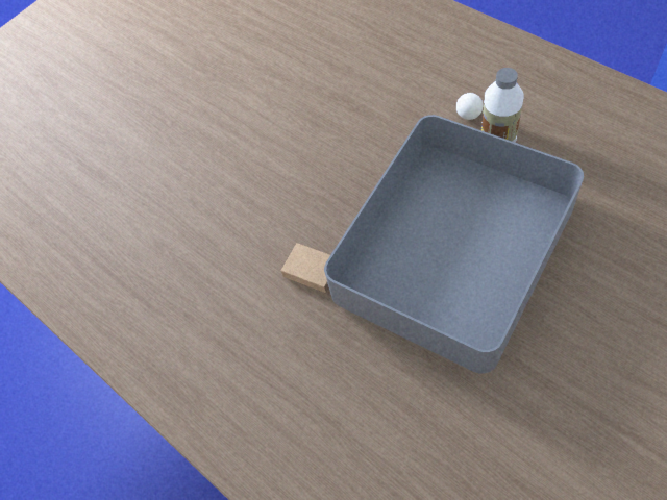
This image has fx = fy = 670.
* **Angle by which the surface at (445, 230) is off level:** 0°
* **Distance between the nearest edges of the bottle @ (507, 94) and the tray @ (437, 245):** 3.2 centimeters
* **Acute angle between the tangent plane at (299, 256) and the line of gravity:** 90°
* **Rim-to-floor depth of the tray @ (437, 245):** 7.5 centimeters
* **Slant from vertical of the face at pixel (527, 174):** 1°
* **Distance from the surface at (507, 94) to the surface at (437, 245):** 24.2 centimeters
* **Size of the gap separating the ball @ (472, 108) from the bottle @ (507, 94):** 1.7 centimeters
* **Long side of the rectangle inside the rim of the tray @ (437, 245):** 31.3 centimeters
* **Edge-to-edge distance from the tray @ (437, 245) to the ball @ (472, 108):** 6.2 centimeters
